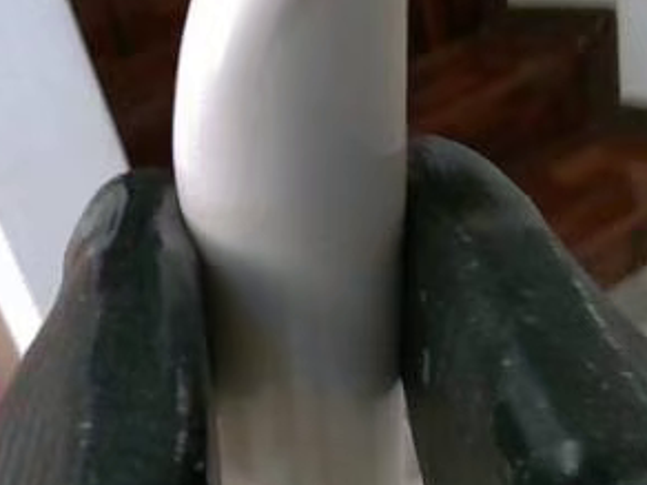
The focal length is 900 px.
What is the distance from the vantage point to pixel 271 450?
9.3cm

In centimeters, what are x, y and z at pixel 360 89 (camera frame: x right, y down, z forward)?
(0.3, -1.2, 7.1)

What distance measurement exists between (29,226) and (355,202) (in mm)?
809

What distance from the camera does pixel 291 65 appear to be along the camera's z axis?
0.223 feet

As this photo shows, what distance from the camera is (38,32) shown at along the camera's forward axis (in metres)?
0.79

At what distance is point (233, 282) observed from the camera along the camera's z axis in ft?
0.26

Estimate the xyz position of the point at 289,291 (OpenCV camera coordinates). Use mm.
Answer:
(-3, 4, 80)

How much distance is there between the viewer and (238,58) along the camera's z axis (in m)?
0.07

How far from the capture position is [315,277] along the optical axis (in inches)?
3.12

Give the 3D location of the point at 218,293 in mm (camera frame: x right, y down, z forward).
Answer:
(-10, 5, 81)

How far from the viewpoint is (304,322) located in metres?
0.08

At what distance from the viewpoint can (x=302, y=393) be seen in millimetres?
88

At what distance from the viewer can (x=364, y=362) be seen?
0.286 feet
